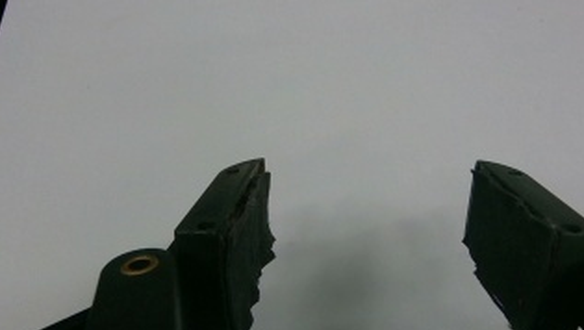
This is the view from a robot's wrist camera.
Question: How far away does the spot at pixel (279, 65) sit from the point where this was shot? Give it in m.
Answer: Approximately 0.224 m.

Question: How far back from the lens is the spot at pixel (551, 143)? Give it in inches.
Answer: Approximately 6.8 in.

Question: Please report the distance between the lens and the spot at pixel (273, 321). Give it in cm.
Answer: Approximately 14.1 cm.

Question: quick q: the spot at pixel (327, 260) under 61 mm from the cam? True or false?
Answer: False.

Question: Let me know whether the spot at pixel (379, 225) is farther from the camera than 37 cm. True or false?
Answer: False.

